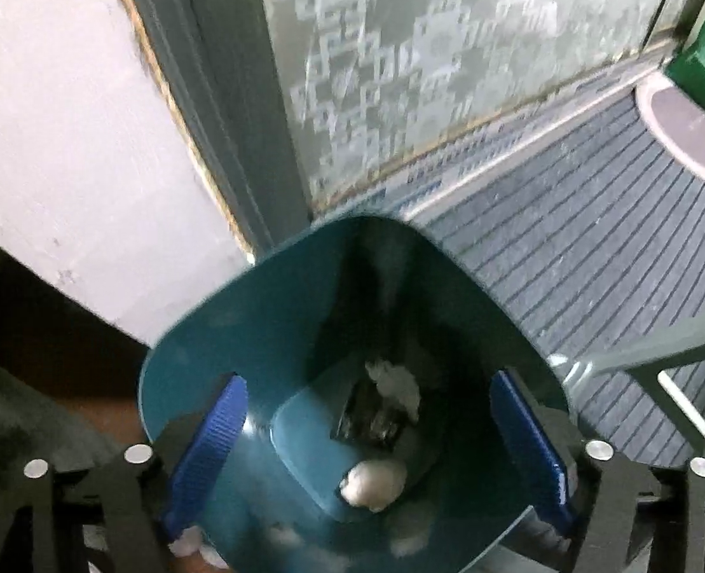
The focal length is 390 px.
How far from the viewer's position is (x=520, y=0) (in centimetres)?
31.4

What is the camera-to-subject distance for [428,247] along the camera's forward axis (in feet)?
0.830

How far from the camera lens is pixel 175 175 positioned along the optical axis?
226mm

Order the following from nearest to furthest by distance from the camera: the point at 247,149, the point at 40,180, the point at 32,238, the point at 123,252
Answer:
the point at 40,180 → the point at 32,238 → the point at 123,252 → the point at 247,149

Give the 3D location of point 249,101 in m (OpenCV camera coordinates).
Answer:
(-0.076, -0.133, 0.253)

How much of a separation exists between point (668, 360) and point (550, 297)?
1.062 feet

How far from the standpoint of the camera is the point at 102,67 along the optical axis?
0.138 m

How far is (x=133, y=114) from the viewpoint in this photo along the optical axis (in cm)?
17.2

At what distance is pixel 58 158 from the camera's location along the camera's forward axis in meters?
0.157

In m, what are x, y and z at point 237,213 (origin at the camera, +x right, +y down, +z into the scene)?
(-0.100, -0.062, 0.324)

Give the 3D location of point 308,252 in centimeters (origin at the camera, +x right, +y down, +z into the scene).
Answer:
(-3.0, -2.3, 26.9)

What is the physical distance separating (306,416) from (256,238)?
23.3 centimetres

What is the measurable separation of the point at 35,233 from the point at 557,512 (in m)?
0.273

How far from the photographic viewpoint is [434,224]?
0.584m

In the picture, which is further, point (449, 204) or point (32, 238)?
point (449, 204)

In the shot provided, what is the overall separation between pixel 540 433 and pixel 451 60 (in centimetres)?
38.4

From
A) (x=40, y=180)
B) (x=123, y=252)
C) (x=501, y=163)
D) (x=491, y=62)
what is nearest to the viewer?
(x=40, y=180)

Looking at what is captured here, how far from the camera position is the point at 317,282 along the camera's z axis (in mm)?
308

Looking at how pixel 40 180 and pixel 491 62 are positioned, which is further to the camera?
pixel 491 62

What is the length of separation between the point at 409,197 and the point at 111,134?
0.399m

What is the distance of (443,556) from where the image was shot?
7.91 inches

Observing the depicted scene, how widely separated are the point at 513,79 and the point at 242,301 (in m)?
0.451

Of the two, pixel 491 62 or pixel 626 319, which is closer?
pixel 491 62
